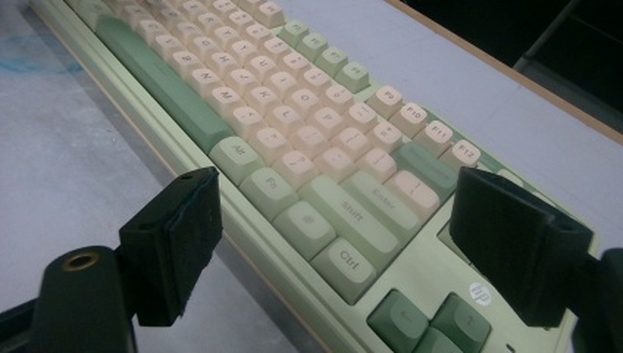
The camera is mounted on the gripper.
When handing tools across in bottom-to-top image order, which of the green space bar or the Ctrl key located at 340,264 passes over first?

the Ctrl key

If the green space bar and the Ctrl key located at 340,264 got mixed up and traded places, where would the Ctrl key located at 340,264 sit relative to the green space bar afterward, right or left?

left

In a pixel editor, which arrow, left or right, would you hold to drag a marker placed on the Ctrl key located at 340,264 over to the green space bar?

left

